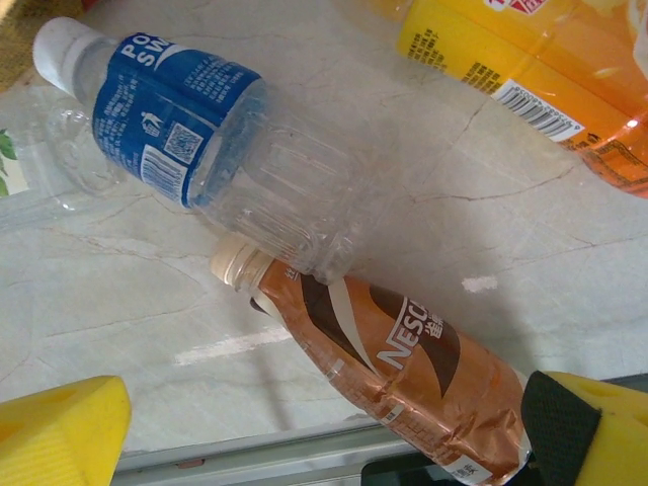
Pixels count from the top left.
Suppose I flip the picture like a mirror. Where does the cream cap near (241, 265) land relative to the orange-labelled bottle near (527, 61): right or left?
right
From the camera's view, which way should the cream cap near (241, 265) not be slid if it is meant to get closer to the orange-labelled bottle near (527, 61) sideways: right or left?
left
